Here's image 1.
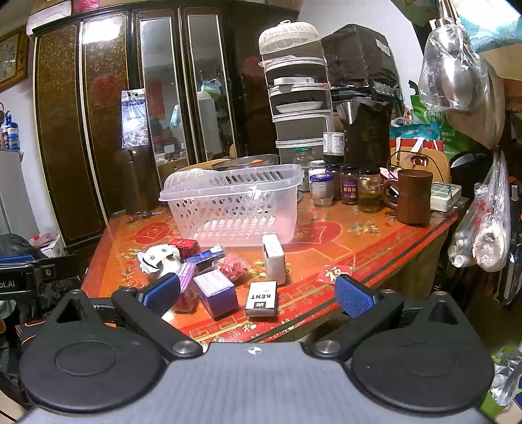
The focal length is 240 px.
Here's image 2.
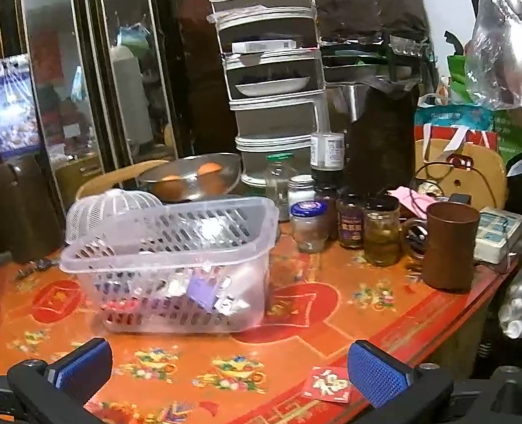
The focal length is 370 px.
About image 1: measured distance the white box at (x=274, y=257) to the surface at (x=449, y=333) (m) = 0.286
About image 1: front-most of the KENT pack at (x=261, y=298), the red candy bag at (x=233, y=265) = KENT pack
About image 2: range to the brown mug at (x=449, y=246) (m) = 0.477
